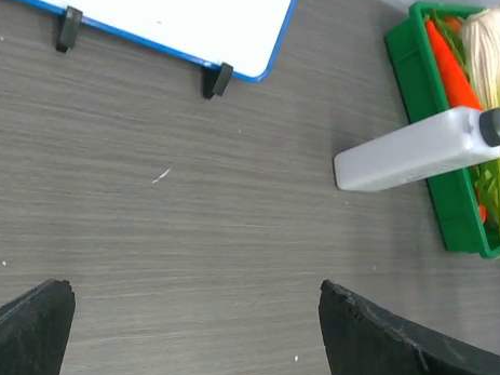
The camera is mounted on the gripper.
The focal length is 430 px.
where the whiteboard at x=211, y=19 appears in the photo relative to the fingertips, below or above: above
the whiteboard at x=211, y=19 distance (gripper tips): 0.34m
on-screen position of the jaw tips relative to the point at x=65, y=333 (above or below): above
